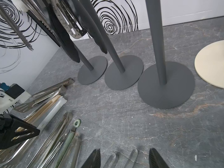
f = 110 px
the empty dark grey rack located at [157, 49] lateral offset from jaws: Right: 6 centimetres.
